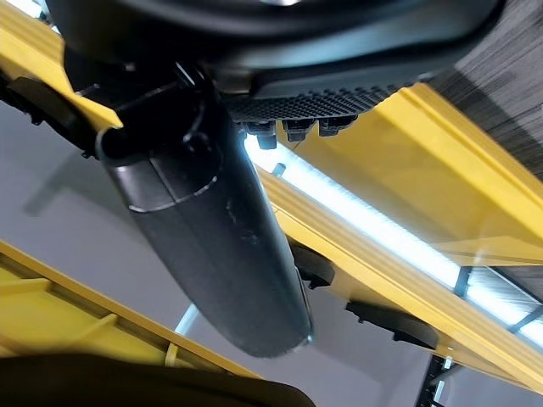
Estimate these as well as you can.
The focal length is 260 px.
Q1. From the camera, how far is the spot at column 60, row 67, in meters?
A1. I'd estimate 0.375 m.

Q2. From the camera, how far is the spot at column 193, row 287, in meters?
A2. I'd estimate 0.068 m.

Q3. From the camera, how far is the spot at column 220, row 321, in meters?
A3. I'd estimate 0.079 m.

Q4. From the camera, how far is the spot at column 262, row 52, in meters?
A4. I'd estimate 0.047 m.

